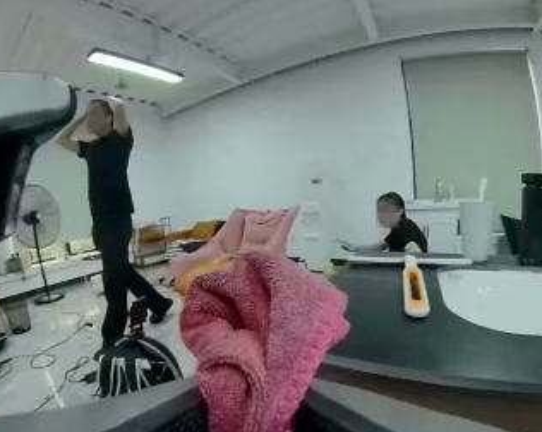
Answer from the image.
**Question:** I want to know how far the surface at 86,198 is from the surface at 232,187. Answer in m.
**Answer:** 2.34 m

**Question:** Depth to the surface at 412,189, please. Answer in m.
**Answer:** 2.78 m

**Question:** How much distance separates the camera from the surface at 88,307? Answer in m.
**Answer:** 2.22 m

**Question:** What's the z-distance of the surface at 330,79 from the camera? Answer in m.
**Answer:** 3.08 m

